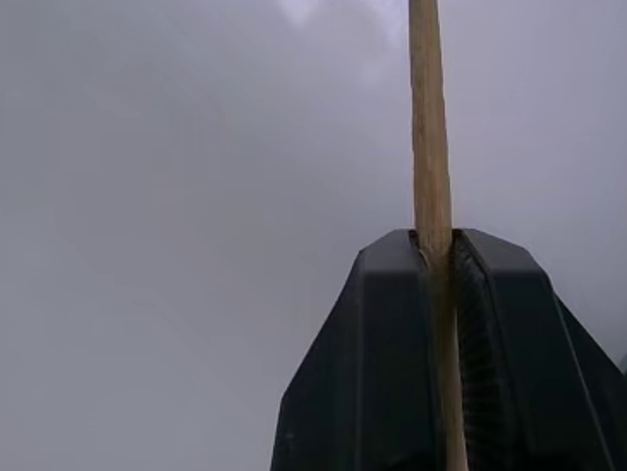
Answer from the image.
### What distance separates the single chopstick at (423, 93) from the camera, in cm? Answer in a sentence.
Along the camera's viewing axis, the single chopstick at (423, 93) is 10.7 cm out.

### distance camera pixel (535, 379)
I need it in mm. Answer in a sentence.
Relative to the camera, pixel (535, 379) sits at a depth of 65 mm.

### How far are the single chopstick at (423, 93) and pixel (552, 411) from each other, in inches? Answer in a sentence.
distance from the single chopstick at (423, 93) to pixel (552, 411) is roughly 2.3 in

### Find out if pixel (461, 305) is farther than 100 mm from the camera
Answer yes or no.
no

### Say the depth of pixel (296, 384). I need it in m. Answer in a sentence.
The distance between the lens and pixel (296, 384) is 0.071 m.

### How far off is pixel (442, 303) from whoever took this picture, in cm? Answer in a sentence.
The camera is separated from pixel (442, 303) by 9.1 cm.

